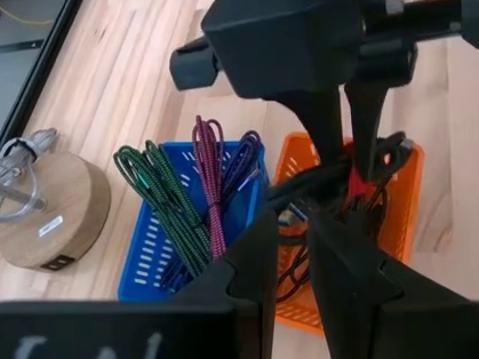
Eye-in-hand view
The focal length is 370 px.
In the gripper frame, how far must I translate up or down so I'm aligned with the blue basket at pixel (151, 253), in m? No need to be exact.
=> down 0.14 metres
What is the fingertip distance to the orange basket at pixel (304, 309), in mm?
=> 223 millimetres
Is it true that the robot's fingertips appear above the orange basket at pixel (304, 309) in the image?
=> yes
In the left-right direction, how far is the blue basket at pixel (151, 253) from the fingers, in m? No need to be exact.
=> left 0.11 metres
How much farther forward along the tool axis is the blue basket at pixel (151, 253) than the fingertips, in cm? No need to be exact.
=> 20 centimetres
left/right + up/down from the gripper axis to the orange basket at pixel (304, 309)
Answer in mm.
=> right 26 millimetres, down 162 millimetres
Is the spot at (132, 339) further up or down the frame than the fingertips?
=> down
